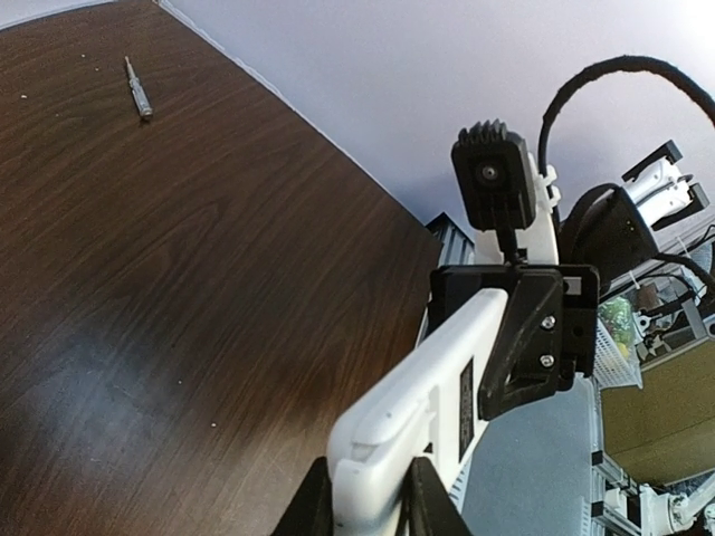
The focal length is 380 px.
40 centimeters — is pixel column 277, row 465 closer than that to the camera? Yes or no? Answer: Yes
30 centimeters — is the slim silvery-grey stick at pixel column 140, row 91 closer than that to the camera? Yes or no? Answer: No
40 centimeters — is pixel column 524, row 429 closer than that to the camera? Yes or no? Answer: No
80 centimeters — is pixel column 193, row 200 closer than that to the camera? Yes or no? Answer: Yes
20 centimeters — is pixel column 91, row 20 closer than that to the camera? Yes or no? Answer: No
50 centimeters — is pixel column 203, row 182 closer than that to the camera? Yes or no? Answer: Yes
